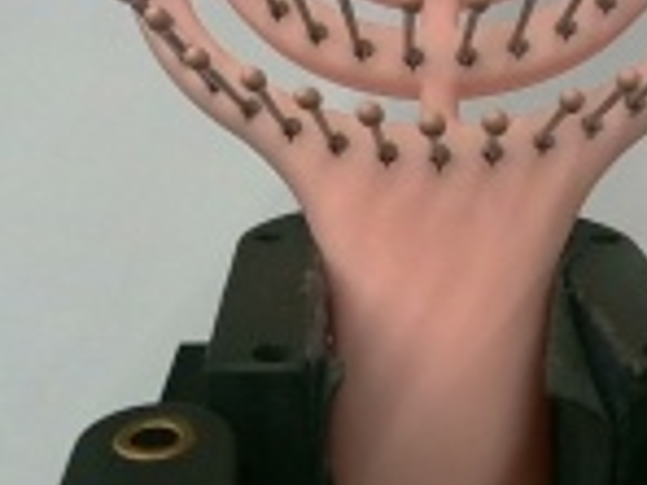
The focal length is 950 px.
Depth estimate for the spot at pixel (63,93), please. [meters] Its depth is about 0.342 m.
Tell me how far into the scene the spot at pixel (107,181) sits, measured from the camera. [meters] About 0.300 m from the camera.
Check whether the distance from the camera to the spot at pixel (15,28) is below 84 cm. yes
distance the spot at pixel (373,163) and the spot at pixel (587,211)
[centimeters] Estimated: 13.0 cm.
